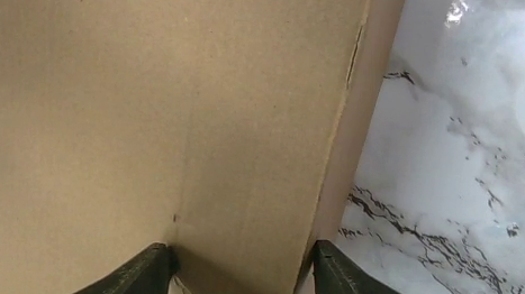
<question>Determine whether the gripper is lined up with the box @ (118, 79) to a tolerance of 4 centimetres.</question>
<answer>No.</answer>
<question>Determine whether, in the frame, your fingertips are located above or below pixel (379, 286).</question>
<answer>Above.</answer>
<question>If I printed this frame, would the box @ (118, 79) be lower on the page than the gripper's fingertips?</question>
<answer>No.</answer>
